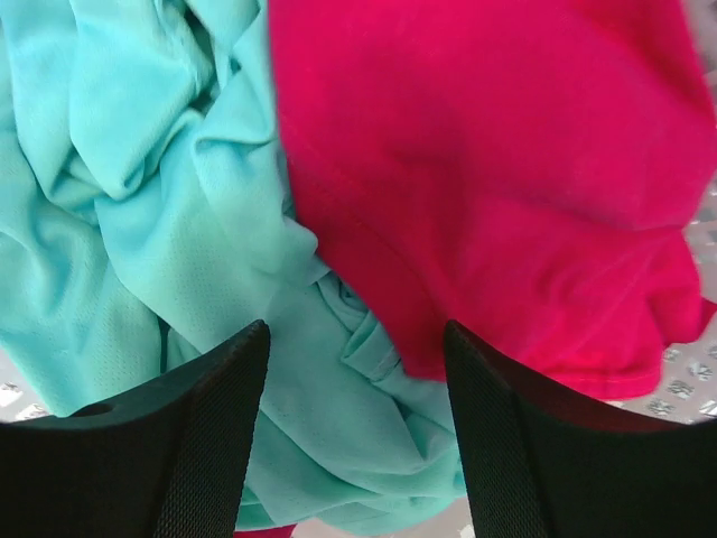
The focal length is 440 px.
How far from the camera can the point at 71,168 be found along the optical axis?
0.141 m

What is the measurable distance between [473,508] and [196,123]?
0.134 meters

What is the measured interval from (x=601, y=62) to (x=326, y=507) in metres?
0.167

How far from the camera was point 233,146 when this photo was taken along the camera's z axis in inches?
5.13

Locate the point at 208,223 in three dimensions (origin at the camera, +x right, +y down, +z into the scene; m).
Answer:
(-0.046, -0.015, 0.134)

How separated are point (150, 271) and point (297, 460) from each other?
0.080 metres

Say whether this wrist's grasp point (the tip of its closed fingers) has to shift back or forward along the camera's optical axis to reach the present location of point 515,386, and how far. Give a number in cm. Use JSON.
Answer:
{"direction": "back", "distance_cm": 6.0}

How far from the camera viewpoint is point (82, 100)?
0.130 m

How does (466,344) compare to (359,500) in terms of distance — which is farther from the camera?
(359,500)

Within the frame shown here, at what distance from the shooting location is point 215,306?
5.43 inches

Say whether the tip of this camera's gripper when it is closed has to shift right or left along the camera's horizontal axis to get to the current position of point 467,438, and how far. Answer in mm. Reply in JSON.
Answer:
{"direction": "right", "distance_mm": 31}

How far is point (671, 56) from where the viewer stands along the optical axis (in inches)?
5.12

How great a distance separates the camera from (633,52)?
12.8 cm

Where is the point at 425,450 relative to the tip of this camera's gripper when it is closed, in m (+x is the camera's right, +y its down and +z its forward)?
(0.024, 0.041, 0.001)

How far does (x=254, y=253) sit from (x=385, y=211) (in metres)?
0.042

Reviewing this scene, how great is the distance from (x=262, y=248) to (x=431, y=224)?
52 mm

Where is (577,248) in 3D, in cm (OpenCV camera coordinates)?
(7.0, -0.8, 14.1)

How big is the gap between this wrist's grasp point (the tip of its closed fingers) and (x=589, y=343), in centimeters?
8.8

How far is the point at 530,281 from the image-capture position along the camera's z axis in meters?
0.143

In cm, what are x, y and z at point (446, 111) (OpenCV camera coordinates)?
(2.5, -4.6, 12.6)

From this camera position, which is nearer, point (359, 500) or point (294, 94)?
point (294, 94)

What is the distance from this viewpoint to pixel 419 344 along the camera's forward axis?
14.3 centimetres

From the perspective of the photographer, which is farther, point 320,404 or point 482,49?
point 320,404

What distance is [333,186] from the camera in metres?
0.129
